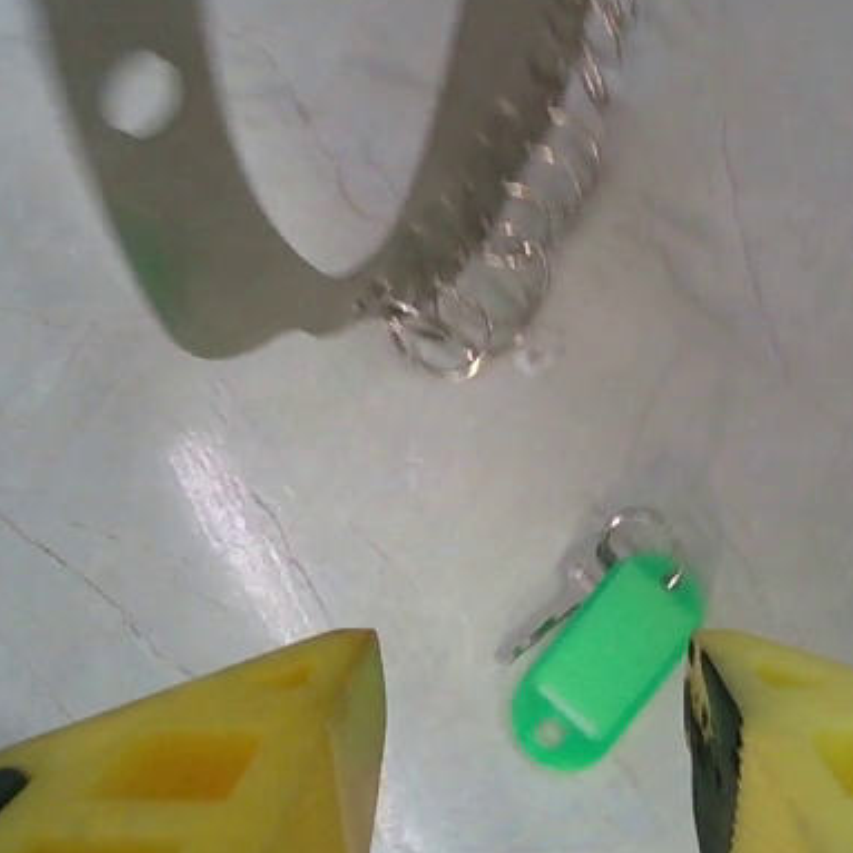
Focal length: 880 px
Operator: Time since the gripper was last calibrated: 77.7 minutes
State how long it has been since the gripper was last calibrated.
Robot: 77.7 minutes
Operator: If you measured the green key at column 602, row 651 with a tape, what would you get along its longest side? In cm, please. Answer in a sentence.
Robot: It measures roughly 4.8 cm.
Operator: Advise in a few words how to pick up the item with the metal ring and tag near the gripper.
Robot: Grip the tag's long sides gently
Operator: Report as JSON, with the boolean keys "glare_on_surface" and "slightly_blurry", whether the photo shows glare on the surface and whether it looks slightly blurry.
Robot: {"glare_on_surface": true, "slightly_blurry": true}
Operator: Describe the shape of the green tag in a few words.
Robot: Elongated rectangle with rounded ends
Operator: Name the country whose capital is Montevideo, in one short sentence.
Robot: Montevideo is the capital of Uruguay.
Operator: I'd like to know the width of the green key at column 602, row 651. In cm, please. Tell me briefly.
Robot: Just about 2.2 cm.
